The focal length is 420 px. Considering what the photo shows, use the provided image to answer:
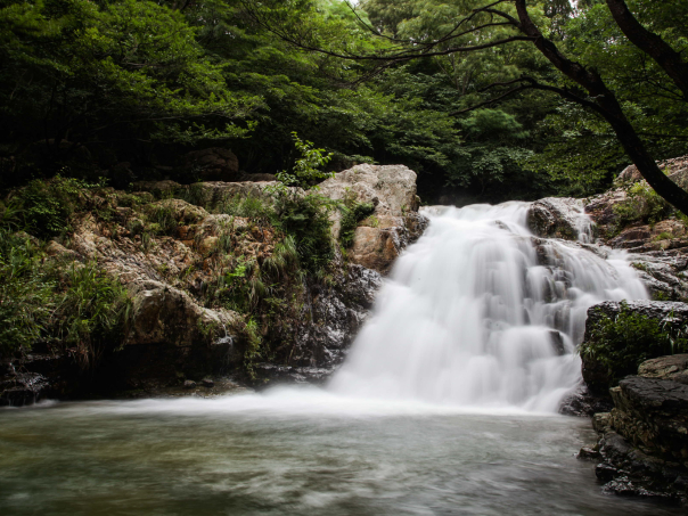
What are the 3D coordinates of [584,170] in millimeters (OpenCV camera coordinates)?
(3183, -1159, 5521)

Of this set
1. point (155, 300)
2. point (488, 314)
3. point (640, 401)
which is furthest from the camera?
point (488, 314)

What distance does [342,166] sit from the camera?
54.9ft

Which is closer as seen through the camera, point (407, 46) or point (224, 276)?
point (407, 46)

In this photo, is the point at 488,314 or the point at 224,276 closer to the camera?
the point at 224,276

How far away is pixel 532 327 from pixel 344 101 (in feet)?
32.8

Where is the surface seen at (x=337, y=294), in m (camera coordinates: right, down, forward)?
(-0.14, 0.82, 9.45)

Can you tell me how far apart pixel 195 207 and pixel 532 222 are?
10.6 metres

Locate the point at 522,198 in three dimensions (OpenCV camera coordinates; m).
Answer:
(9.28, -3.08, 21.77)

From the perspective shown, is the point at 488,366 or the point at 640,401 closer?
the point at 640,401

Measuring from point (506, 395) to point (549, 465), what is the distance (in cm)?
365

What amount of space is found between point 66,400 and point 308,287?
454 centimetres

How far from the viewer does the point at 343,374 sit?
27.2 ft

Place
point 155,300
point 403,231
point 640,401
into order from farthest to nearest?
point 403,231, point 155,300, point 640,401

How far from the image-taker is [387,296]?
9.98m

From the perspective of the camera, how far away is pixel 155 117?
9.82 meters

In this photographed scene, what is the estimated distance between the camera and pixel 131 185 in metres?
9.83

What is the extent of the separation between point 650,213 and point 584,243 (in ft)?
6.94

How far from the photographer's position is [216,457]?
3748 mm

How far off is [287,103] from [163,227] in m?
7.33

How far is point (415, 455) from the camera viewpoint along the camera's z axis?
4120 mm

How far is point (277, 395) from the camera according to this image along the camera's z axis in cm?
719

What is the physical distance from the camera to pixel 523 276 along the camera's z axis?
9.97 metres
